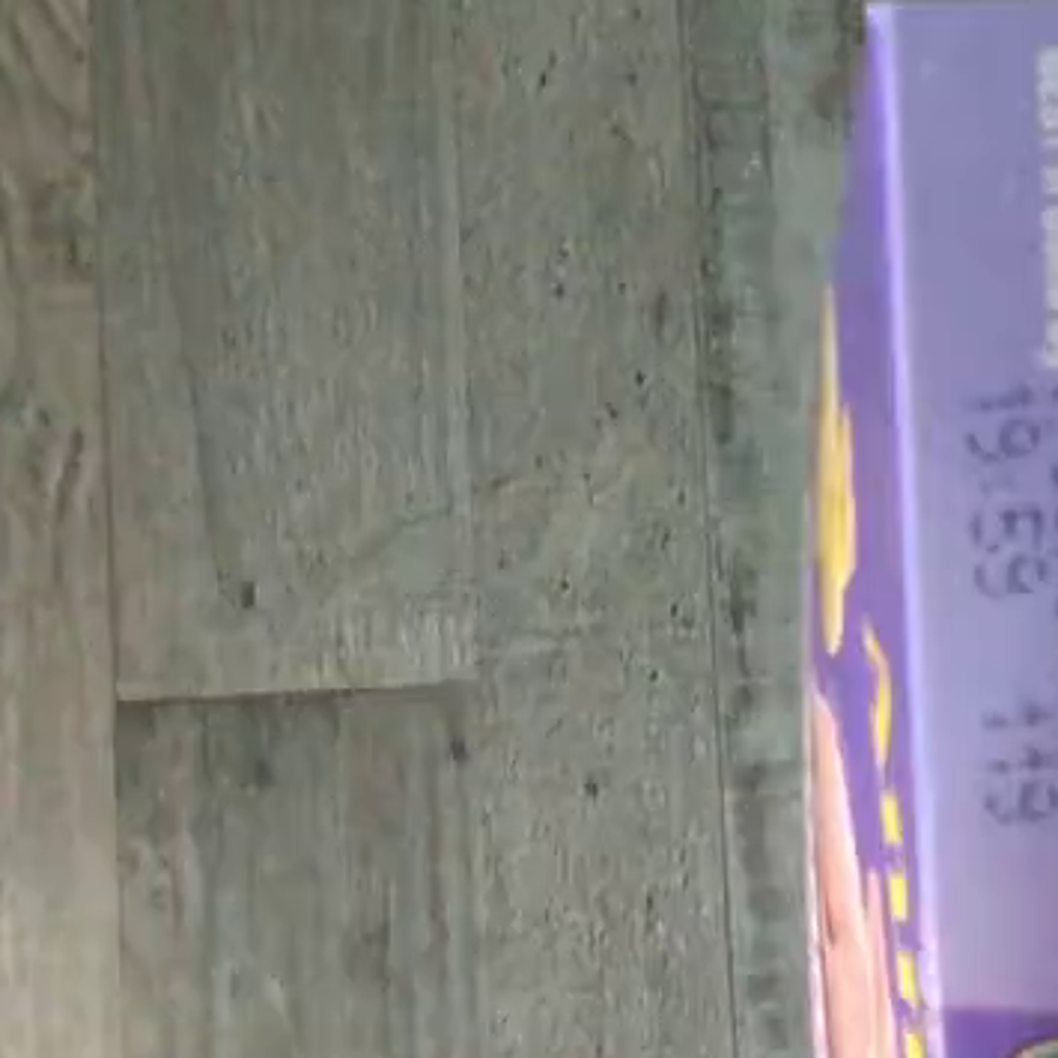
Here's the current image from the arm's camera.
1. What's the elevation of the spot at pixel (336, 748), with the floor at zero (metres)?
0.000
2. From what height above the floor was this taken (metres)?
0.427
